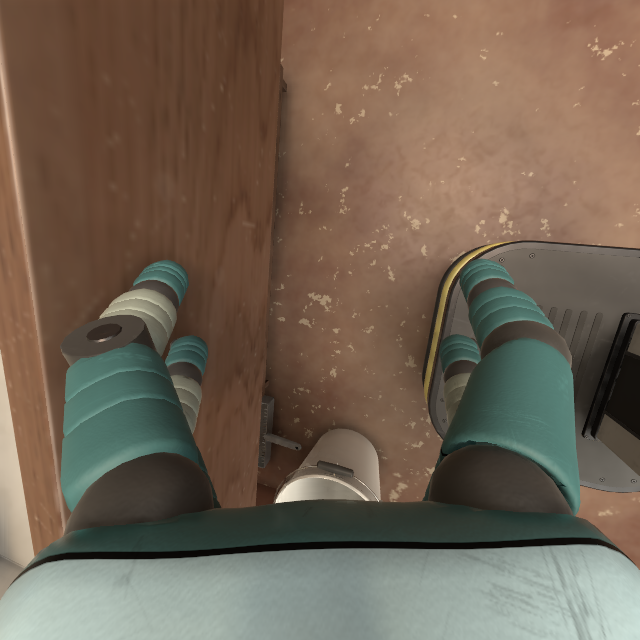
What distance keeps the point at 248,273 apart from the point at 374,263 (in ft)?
2.145

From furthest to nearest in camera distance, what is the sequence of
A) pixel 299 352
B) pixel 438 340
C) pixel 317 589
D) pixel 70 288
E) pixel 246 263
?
pixel 299 352
pixel 438 340
pixel 246 263
pixel 70 288
pixel 317 589

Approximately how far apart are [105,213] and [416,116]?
0.827 metres

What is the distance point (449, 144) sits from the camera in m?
0.702

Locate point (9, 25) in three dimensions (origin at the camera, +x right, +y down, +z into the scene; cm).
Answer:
(-7.3, -7.0, 6.9)

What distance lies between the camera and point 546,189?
669 mm

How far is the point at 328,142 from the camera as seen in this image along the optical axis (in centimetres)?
77.5

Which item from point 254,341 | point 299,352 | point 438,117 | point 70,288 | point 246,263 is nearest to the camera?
point 70,288

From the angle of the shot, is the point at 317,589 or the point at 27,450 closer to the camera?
the point at 317,589

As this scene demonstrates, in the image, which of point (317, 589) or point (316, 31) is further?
point (316, 31)

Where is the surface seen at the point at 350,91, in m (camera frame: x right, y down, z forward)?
(0.078, -0.581, 0.737)

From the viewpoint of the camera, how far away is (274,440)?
0.946 meters

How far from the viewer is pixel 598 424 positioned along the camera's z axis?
50.1 cm

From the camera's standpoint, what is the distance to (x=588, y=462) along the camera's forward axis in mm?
534

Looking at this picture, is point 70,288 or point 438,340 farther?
point 438,340

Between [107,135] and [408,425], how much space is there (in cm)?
92.6

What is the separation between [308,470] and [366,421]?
0.259m

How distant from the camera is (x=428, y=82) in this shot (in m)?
0.689

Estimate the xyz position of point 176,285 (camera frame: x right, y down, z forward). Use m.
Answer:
(-0.052, -0.012, 0.105)

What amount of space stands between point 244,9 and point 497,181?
2.403 feet

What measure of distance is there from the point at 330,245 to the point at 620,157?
0.664 metres

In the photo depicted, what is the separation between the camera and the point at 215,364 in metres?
0.173

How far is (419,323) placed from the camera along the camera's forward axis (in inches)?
31.64
